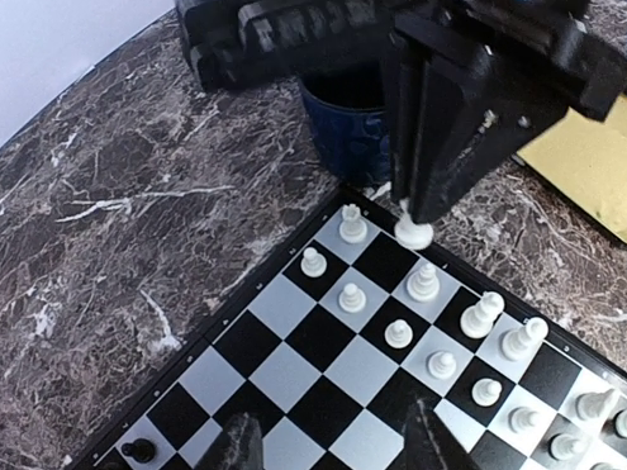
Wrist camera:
**Question:** quick check: the gold tray at (585, 157) left or right of the tool tip
**Answer:** Right.

**Question:** Is the board at (281, 356) still farther away than 30 cm along the line the tool tip is pointing?
**Answer:** No.

**Question:** How much lateral travel brings the tool tip in line with the board at (281, 356) in cm?
**Answer:** 2.8 cm to the left.

